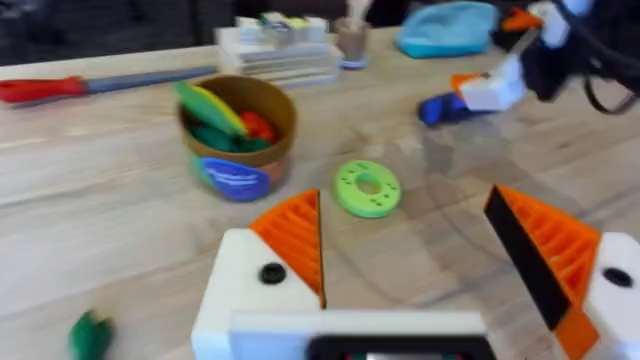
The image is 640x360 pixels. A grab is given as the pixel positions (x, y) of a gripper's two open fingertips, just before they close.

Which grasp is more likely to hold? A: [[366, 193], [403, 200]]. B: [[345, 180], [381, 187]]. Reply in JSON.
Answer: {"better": "A", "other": "too_narrow"}

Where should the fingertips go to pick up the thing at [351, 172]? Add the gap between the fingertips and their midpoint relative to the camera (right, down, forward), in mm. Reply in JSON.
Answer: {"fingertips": [[364, 187], [367, 229]], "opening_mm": 67, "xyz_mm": [65, 32, 483]}

